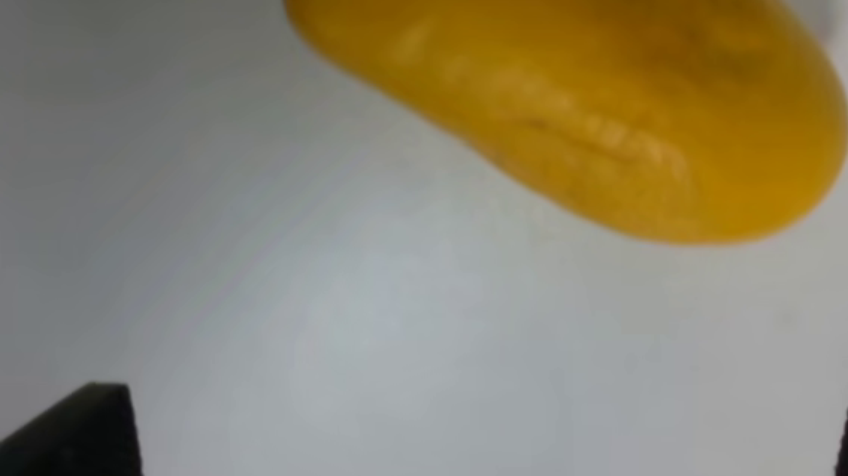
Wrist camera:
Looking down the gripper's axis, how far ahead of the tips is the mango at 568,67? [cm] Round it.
6
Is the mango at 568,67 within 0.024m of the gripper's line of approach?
No.
